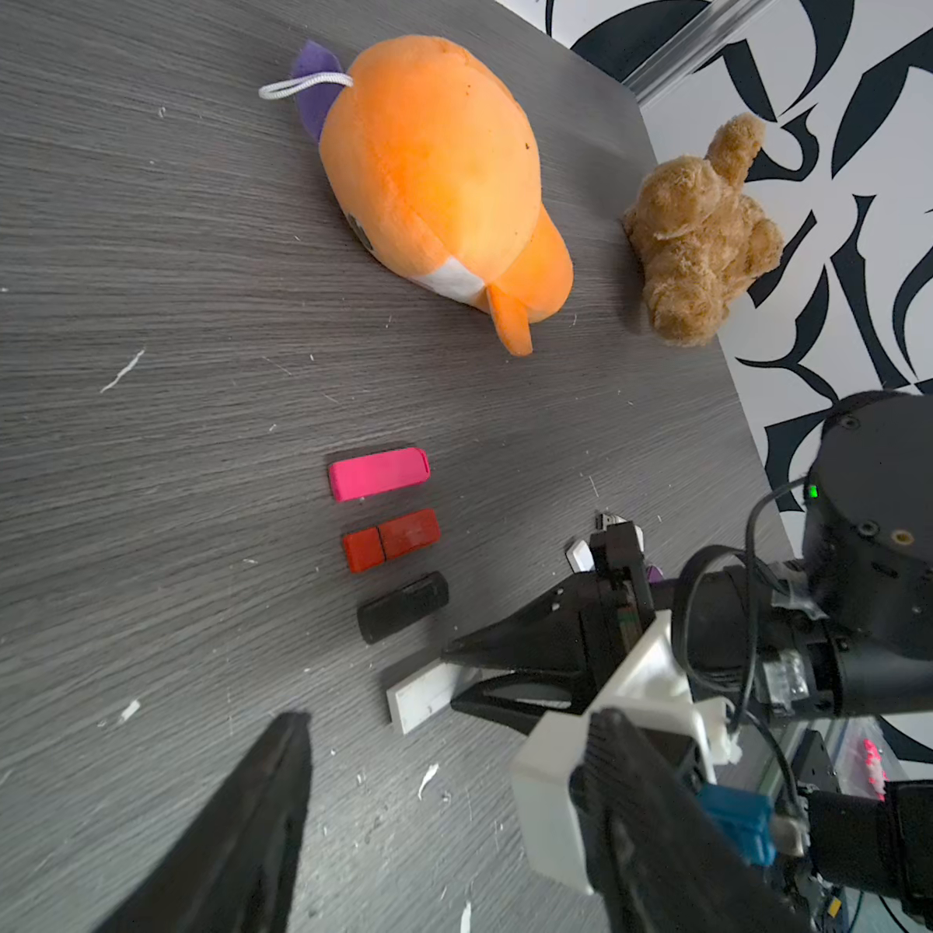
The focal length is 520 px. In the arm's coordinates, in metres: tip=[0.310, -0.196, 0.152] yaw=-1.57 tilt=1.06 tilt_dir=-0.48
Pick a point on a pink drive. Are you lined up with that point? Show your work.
Pink drive: pixel (387, 471)
Where the gripper would land if lowered vertically: (204, 721)
Gap right in the picture ~ 0.068 m
Gap up in the picture ~ 0.105 m
Picture right, in the arm's axes = (cos(yaw), sin(yaw)) = (cos(-1.57), sin(-1.57)) = (0.001, -1.000)
Picture up, in the arm's axes = (-sin(yaw), cos(yaw)) = (1.000, 0.001)
Move = gap right * picture right + gap up * picture up = 0.068 * (0.001, -1.000) + 0.105 * (1.000, 0.001) = (0.105, -0.068) m
Target = tip + move = (0.310, -0.196) + (0.105, -0.068) = (0.415, -0.264) m
Length of the move = sqrt(0.105**2 + (-0.068)**2) = 0.125 m
Lined up (within 0.02 m)? 0.125 >= 0.02, so no
